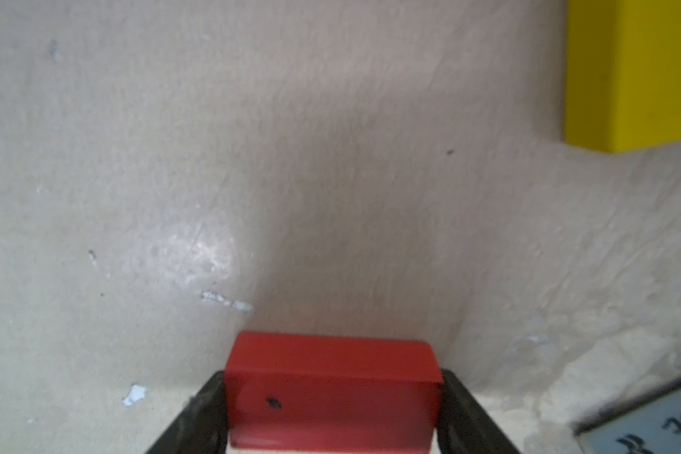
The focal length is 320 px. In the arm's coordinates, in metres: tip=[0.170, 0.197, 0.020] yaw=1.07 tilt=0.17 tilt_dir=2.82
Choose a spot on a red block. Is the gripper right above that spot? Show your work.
Red block: pixel (328, 399)
Spot straight below the gripper: (330, 394)
Gap right in the image ≈ -0.001 m
Gap up in the image ≈ 0.005 m
Image right, in the arm's axes = (cos(yaw), sin(yaw)) = (cos(1.07), sin(1.07)) = (0.480, 0.877)
Image up, in the arm's axes = (-sin(yaw), cos(yaw)) = (-0.877, 0.480)
Move = gap right × image right + gap up × image up = -0.001 × (0.480, 0.877) + 0.005 × (-0.877, 0.480) = (-0.005, 0.002) m
Target = tip + move = (0.170, 0.197) + (-0.005, 0.002) = (0.165, 0.199) m
Distance to move = √((-0.005)² + 0.002²) = 0.005 m
Lined up (within 0.02 m)? 0.005 < 0.02, so yes
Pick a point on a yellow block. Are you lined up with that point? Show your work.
Yellow block: pixel (670, 31)
Spot straight below the gripper: (330, 394)
Gap right in the image ≈ 0.064 m
Gap up in the image ≈ 0.089 m
Image right, in the arm's axes = (cos(yaw), sin(yaw)) = (cos(1.07), sin(1.07)) = (0.480, 0.877)
Image up, in the arm's axes = (-sin(yaw), cos(yaw)) = (-0.877, 0.480)
Move = gap right × image right + gap up × image up = 0.064 × (0.480, 0.877) + 0.089 × (-0.877, 0.480) = (-0.047, 0.099) m
Target = tip + move = (0.170, 0.197) + (-0.047, 0.099) = (0.123, 0.296) m
Distance to move = √((-0.047)² + 0.099²) = 0.110 m
Lined up (within 0.02 m)? 0.110 ≥ 0.02, so no
